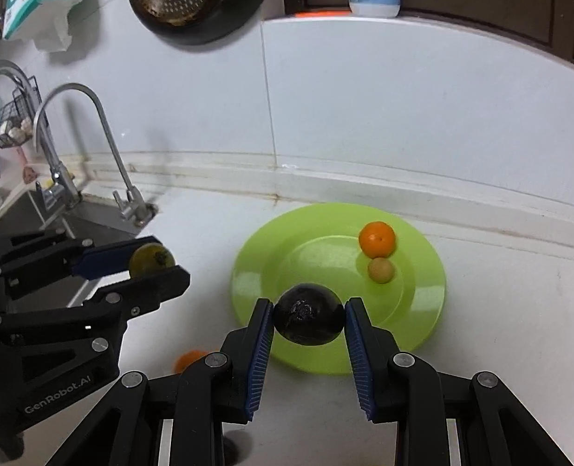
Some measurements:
Prompt: The surface at (126, 345) is how far from the camera?
Response: The depth is 25 cm.

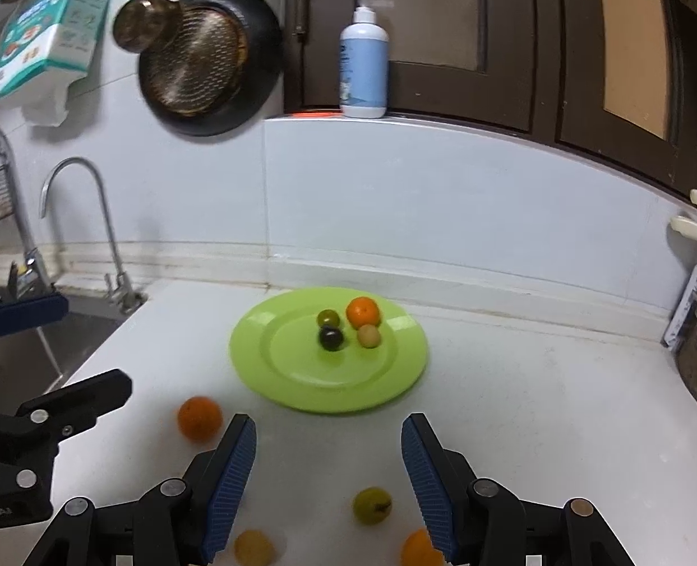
Prompt: The surface at (384, 408) is how far from the camera?
Response: The depth is 31 cm.

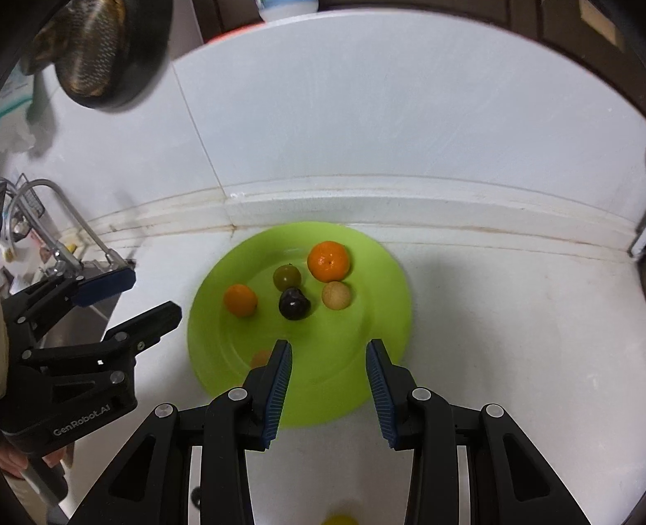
Prompt: The surface at (368, 104) is how far from the camera?
Response: The depth is 20 cm.

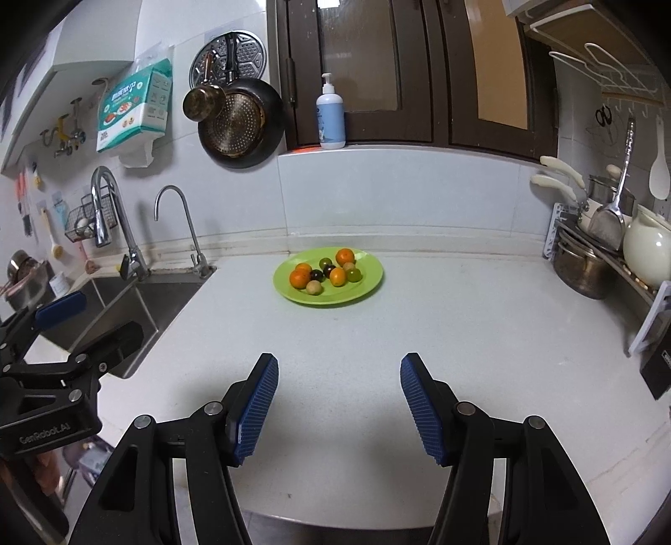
Prompt: The surface at (446, 439) is how far from the camera?
Response: The depth is 6 cm.

